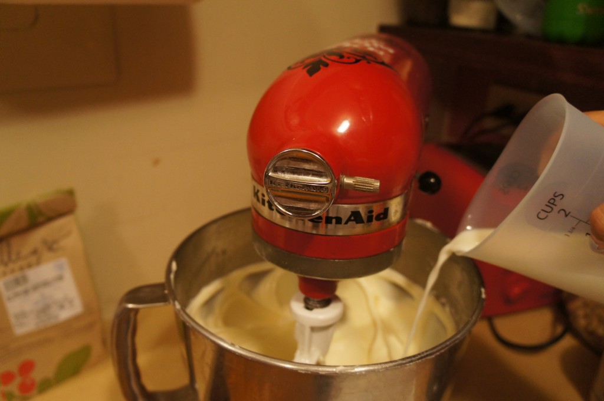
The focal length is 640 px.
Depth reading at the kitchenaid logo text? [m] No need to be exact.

It's 0.39 m away.

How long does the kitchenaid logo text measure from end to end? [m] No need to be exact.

I make the kitchenaid logo text about 0.09 m.

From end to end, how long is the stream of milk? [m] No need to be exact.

I make the stream of milk about 0.11 m.

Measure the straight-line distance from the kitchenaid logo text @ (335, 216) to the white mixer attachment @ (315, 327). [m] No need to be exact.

Looks like 0.11 m.

